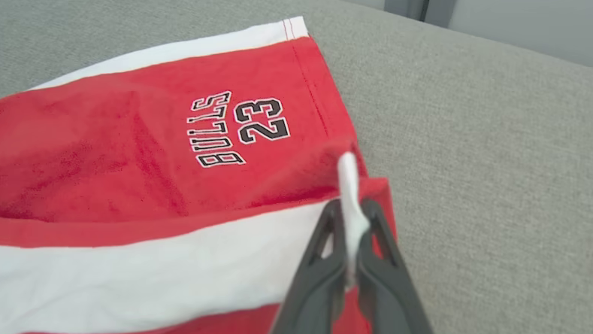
- real distance the surface at <300, 40> to the surface at <291, 92>: 2 in.
- sensor-to-surface at <291, 92> distance: 10 in.
- camera proximity the surface at <369, 71> vs the surface at <175, 8>: The surface at <369, 71>.
- the surface at <300, 40> vs the surface at <514, 163> nearer: The surface at <514, 163>.
- the surface at <135, 4> camera distance: 13 in.
- the surface at <244, 24> z-depth: 12 in.
